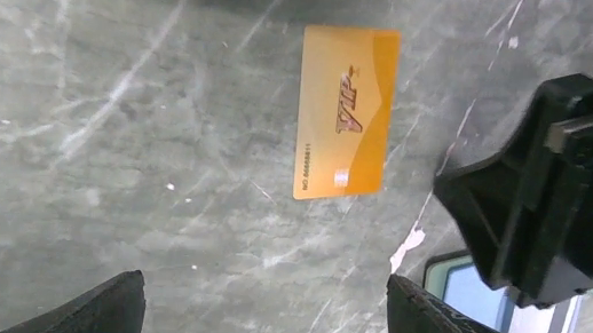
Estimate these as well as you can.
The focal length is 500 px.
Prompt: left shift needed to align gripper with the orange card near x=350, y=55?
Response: no

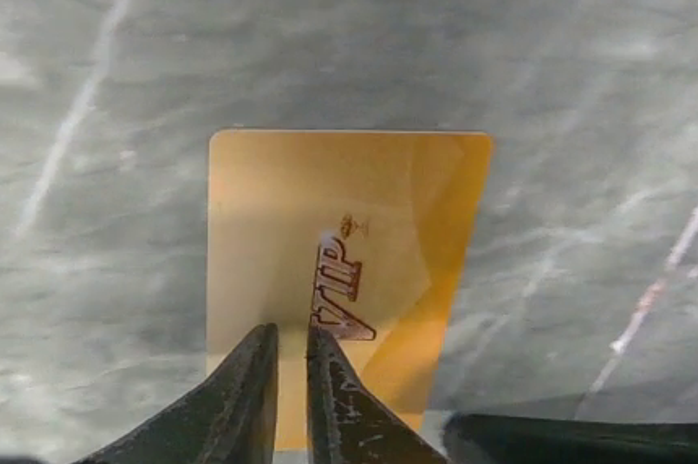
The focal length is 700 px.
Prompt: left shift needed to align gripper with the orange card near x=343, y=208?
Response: no

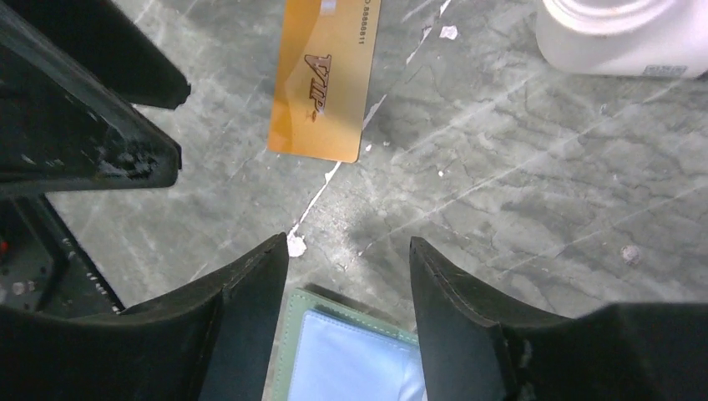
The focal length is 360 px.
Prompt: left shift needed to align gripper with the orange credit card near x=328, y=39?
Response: yes

